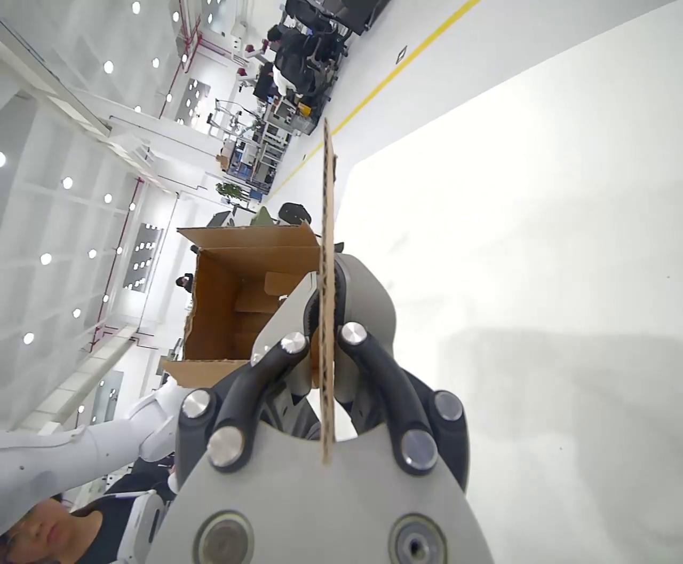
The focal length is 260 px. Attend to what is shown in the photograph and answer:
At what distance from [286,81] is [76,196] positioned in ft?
12.72

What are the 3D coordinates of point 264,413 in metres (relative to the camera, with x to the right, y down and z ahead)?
(-0.020, 0.041, 0.069)

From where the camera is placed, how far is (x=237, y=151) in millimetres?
4432

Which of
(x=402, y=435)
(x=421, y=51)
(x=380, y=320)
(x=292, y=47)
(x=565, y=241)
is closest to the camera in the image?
(x=402, y=435)

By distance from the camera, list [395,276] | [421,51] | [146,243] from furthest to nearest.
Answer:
[146,243] > [421,51] > [395,276]

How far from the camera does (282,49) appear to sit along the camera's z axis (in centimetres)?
269.8

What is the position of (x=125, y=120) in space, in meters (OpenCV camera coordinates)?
(-3.354, -2.290, 3.786)

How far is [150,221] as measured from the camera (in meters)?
5.26

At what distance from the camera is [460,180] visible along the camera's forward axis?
0.35 meters

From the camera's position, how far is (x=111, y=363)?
4506mm

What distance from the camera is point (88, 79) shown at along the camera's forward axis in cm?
326.9

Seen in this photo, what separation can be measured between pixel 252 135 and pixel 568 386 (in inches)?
203.88

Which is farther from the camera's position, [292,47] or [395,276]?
[292,47]

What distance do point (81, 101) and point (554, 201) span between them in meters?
5.44

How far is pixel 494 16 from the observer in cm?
119.5

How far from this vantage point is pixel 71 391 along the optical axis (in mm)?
3709

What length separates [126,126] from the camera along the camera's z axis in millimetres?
3827

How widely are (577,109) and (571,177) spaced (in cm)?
7.3

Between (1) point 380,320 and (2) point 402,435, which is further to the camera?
(1) point 380,320

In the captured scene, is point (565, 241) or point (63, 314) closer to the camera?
point (565, 241)

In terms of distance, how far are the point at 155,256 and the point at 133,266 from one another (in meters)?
0.47

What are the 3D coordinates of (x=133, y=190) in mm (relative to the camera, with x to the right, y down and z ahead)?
(-4370, -1604, 5243)

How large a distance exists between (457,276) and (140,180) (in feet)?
22.54
